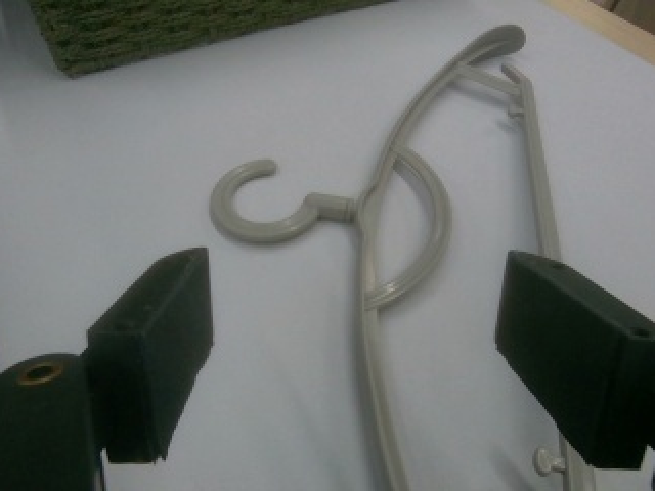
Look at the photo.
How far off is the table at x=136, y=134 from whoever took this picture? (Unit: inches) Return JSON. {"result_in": 11.3}
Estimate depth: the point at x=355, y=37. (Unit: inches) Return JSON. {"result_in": 14.8}
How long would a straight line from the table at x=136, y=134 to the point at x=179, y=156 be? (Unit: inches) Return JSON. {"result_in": 1.5}
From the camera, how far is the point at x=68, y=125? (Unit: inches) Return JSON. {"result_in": 11.4}
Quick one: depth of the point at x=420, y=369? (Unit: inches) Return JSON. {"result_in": 8.1}
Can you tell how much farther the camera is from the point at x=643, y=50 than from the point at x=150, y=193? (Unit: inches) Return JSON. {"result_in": 6.5}
